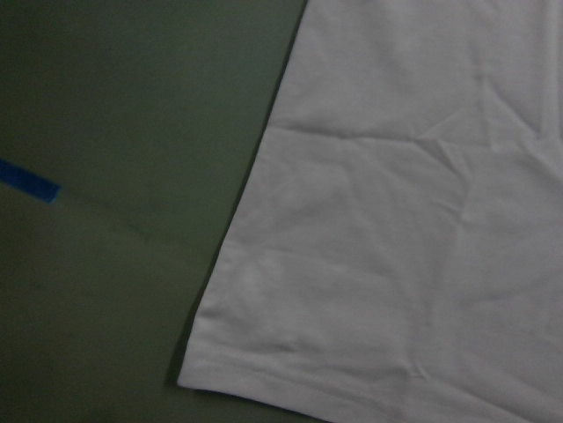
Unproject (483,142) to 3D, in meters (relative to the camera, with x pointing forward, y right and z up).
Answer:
(0.201, 0.099, 0.035)

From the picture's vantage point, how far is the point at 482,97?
200mm

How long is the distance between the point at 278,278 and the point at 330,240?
3.2 centimetres

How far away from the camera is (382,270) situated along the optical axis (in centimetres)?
20.2

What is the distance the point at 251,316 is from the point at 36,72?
0.155 m

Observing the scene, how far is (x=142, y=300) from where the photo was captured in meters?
0.198

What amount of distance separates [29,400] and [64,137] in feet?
0.421

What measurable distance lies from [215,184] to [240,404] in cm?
10.9

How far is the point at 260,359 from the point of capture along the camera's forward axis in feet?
0.653

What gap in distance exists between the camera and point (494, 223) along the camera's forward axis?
0.202 metres

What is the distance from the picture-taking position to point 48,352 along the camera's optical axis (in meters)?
0.197

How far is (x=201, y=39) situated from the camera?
195 mm

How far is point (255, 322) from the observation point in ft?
0.653

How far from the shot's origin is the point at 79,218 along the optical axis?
0.195m

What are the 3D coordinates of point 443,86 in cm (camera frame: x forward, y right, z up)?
(19.9, 7.9, 6.2)

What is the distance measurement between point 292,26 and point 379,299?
13.9 cm

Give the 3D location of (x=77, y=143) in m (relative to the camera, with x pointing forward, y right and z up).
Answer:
(0.194, -0.097, 0.034)

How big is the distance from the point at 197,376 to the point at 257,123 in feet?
0.412
